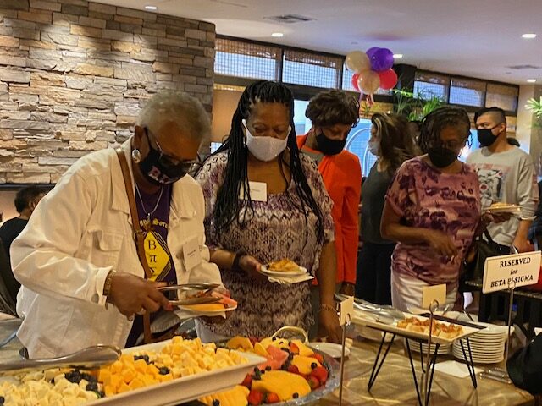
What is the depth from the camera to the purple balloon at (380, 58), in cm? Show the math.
Opposite edges: (369, 59), (394, 59)
Real span across the line of sight ≈ 25.7 cm
Apparent span = 394 - 369 = 25 px
Focal length ≈ 680 px
Depth = focal length · real span / apparent span = 680 · 25.7 / 25 = 699.0 cm
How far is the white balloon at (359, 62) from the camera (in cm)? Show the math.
Opposite edges: (345, 62), (370, 62)
Real span across the line of sight ≈ 26.0 cm
Apparent span = 370 - 345 = 25 px
Depth = focal length · real span / apparent span = 680 · 26.0 / 25 = 707.2 cm
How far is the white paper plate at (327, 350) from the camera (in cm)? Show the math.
Opposite edges: (309, 344), (350, 352)
Real span across the line of sight ≈ 11.5 cm
Apparent span = √((350 - 309)² + (352 - 344)²) = 42 px
Depth = focal length · real span / apparent span = 680 · 11.5 / 42 = 186.2 cm
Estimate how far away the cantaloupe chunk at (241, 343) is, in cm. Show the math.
Opposite edges: (226, 342), (253, 347)
Real span across the line of sight ≈ 6.3 cm
Apparent span = √((253 - 226)² + (347 - 342)²) = 27 px
Depth = focal length · real span / apparent span = 680 · 6.3 / 27 = 158.7 cm
